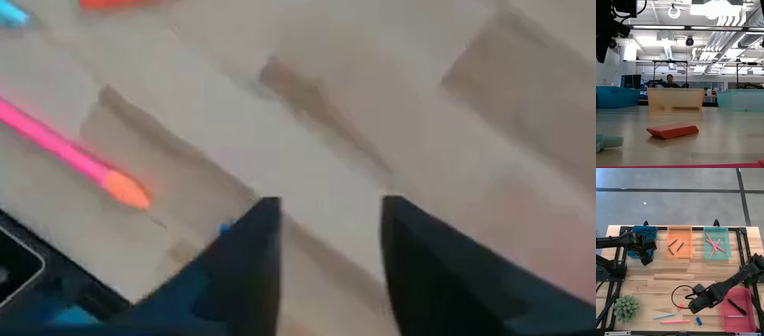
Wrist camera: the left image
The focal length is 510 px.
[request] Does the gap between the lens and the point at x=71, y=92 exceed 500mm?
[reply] no
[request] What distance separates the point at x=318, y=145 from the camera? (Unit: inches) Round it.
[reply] roughly 9in
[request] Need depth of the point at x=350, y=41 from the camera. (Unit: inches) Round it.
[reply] roughly 8in
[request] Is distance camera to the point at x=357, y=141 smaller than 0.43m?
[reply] yes
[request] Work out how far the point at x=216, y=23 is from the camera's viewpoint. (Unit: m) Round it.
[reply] roughly 0.22m
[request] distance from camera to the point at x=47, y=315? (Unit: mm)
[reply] roughly 262mm
